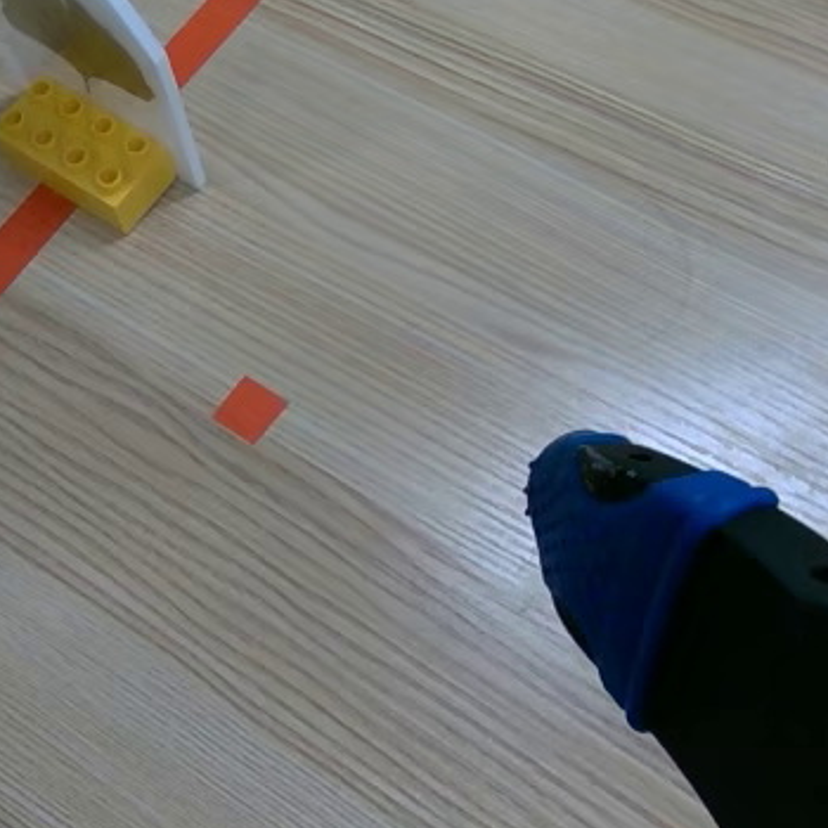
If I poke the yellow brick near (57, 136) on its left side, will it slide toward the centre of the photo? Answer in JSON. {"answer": "yes"}
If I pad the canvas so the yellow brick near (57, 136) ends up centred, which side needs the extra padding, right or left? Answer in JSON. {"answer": "left"}
